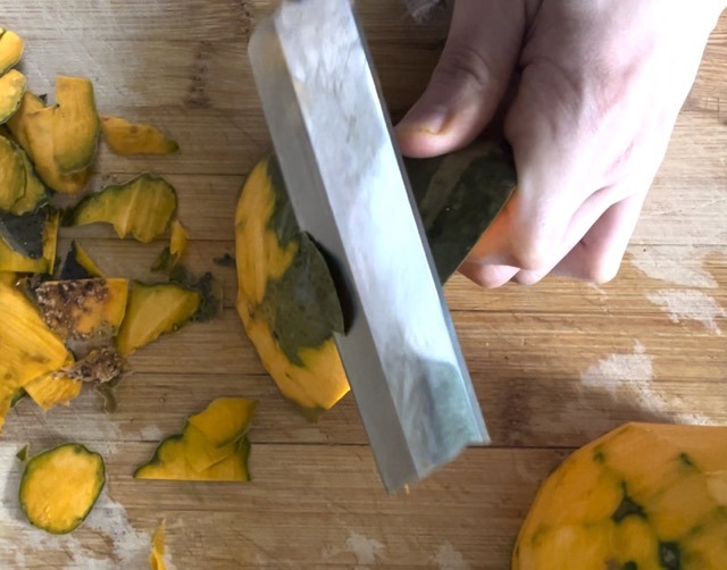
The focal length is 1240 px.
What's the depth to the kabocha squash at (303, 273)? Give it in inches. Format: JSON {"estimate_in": 17.4}
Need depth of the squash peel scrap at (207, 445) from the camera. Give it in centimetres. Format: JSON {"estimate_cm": 51.9}
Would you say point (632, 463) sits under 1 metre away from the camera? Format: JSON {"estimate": true}
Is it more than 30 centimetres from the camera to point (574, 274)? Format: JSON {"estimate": true}
